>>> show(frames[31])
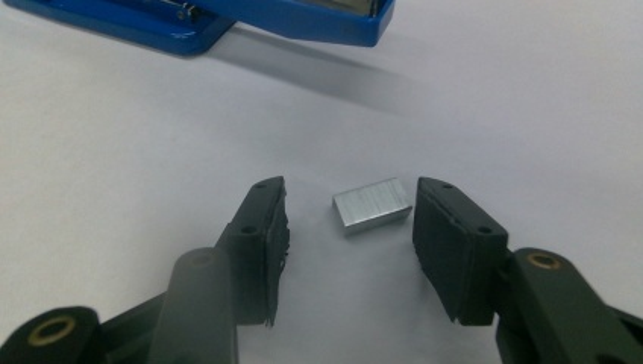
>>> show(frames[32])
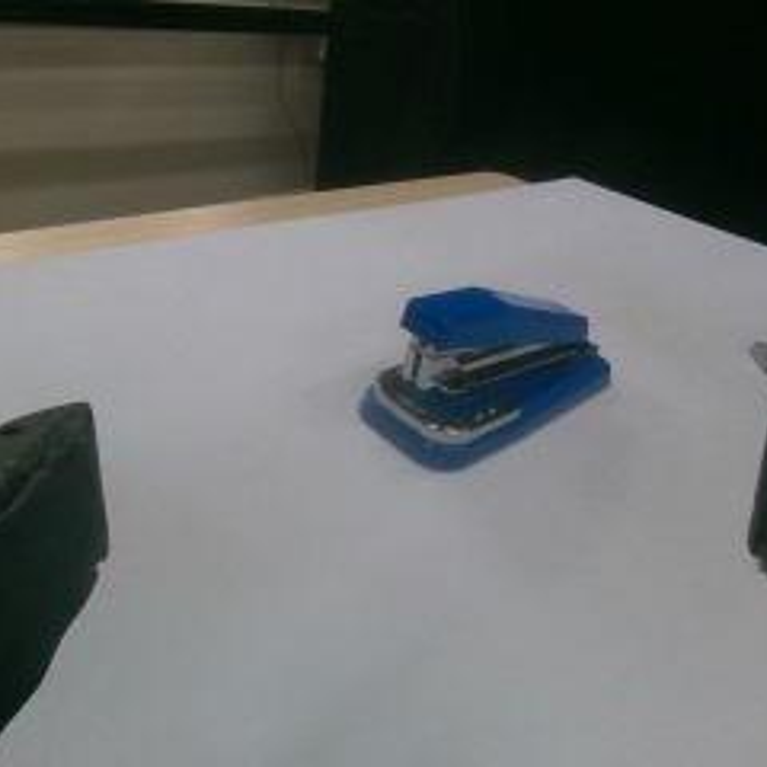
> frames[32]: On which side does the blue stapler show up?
right
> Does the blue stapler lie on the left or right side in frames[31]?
left
